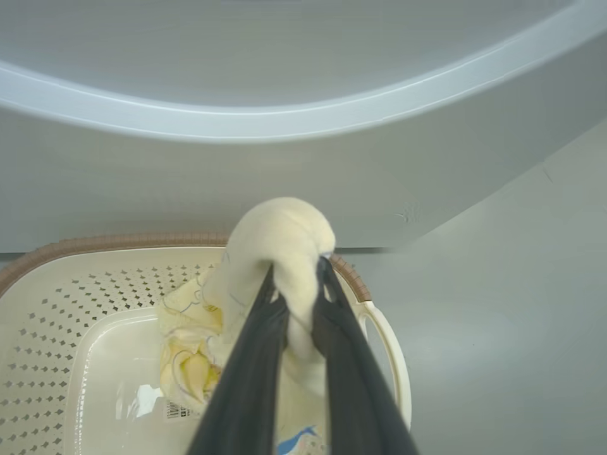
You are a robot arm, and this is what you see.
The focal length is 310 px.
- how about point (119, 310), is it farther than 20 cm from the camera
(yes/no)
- yes
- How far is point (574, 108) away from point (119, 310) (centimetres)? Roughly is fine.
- 40 cm
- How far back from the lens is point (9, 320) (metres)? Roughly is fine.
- 0.21 m
